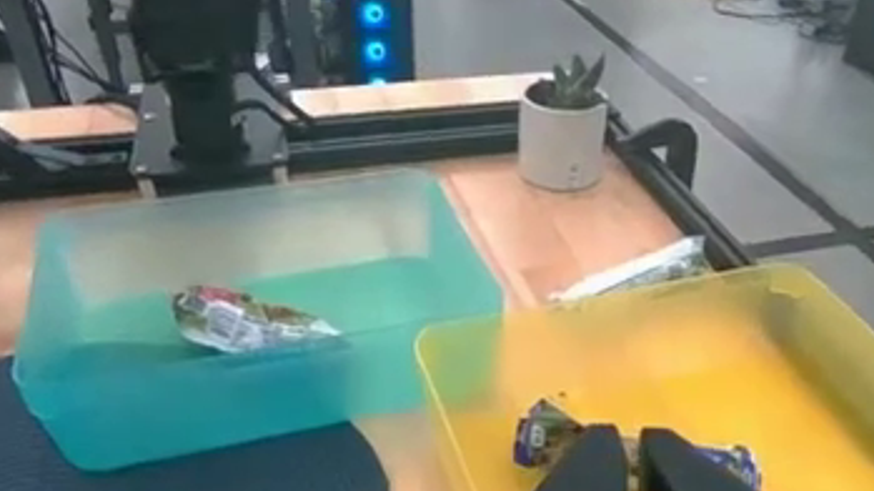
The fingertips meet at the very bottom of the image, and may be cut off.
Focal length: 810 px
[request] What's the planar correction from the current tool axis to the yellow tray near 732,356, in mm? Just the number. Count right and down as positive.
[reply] (+110, +145)
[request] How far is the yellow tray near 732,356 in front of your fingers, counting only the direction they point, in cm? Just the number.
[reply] 40.1
